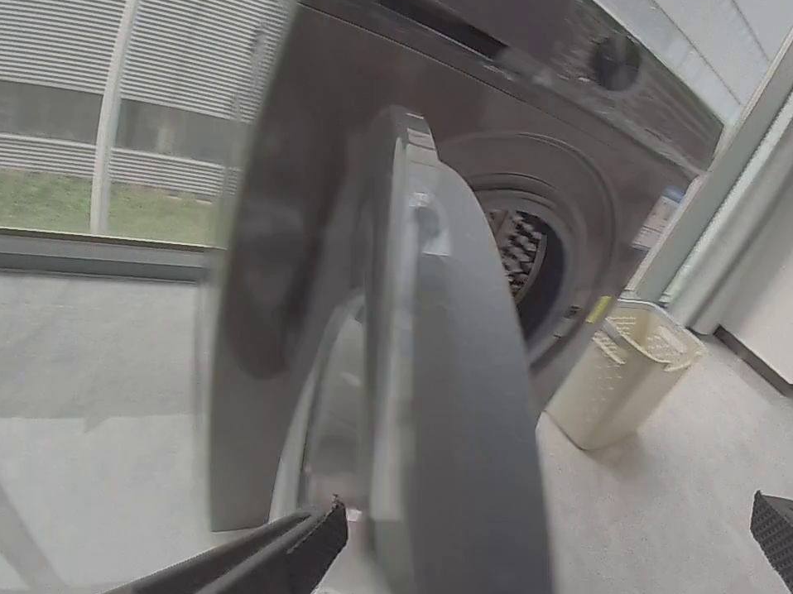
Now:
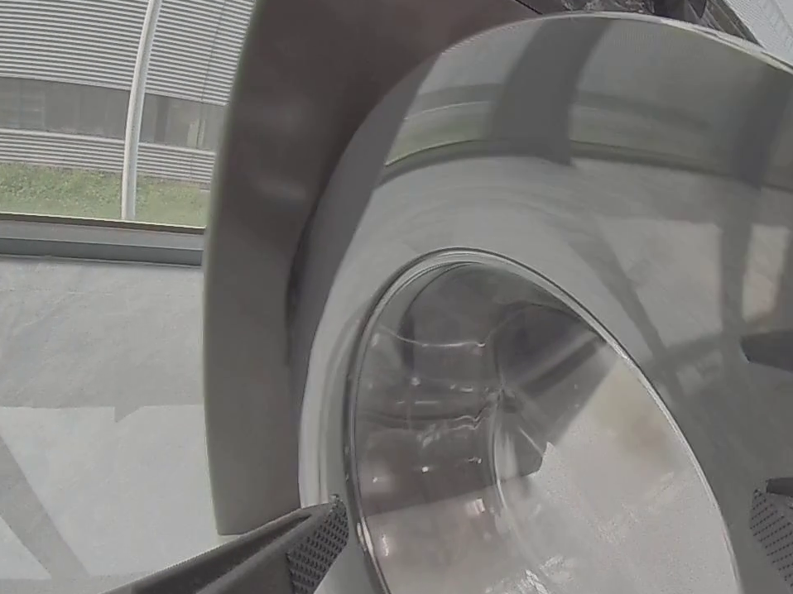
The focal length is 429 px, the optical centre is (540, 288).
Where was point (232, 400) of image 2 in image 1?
[233, 411]
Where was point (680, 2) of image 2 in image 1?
[616, 69]
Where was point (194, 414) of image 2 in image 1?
[183, 424]
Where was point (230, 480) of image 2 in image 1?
[227, 482]
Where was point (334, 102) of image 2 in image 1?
[326, 167]
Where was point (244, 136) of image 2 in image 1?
[253, 195]
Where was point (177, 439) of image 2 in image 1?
[169, 448]
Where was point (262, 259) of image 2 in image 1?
[265, 293]
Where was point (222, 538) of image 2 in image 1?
[218, 539]
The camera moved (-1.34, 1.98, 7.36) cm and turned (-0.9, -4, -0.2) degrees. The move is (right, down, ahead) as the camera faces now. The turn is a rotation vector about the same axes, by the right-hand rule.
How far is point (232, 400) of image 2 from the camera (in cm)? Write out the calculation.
Same point in image 1: (233, 411)
Lens distortion: too large to triangulate
Depth ≈ 34.0 cm
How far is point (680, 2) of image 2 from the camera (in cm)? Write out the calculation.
Same point in image 1: (616, 69)
Lens distortion: too large to triangulate
Depth ≈ 32.2 cm
